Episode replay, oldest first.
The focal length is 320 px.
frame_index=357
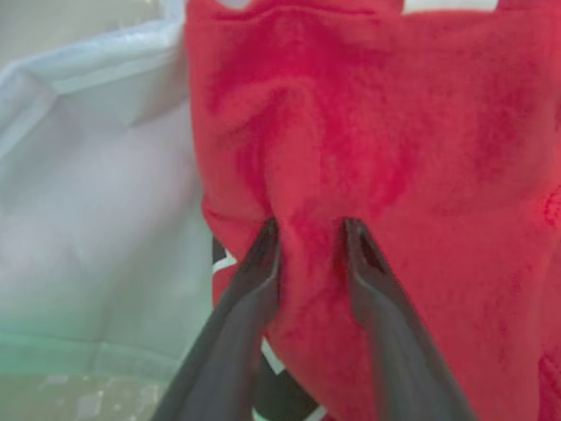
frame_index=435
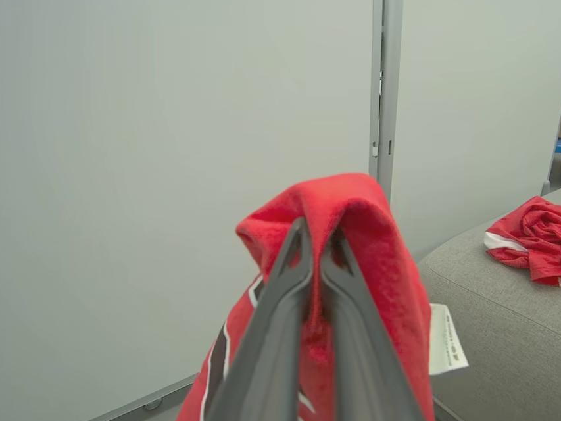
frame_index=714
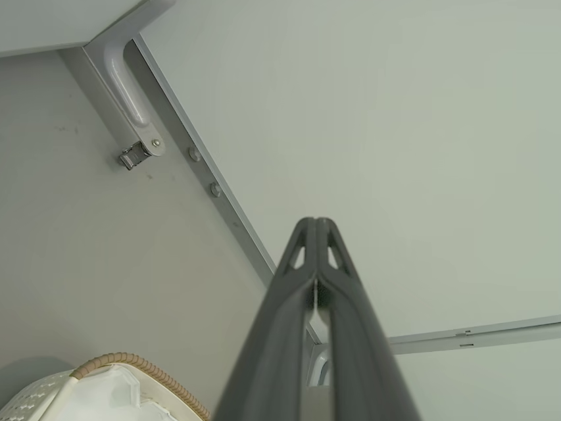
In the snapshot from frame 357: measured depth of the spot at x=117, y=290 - 10.5 centimetres
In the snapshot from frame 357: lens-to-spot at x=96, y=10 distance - 17.6 centimetres
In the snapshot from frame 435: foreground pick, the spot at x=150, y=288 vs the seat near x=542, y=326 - the seat near x=542, y=326
